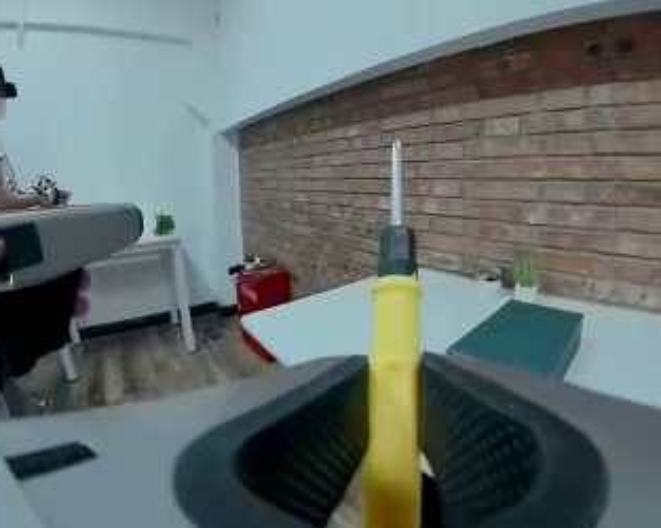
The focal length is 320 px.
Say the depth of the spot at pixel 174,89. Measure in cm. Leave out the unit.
202
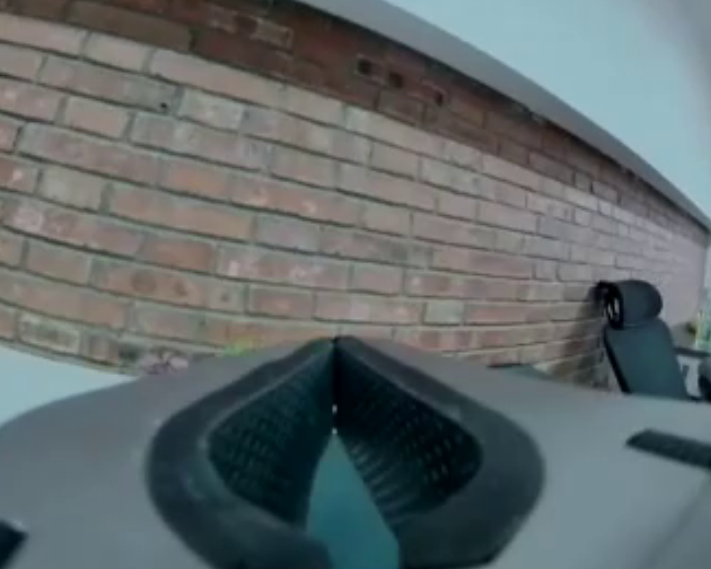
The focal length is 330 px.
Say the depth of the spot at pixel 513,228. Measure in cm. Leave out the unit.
79
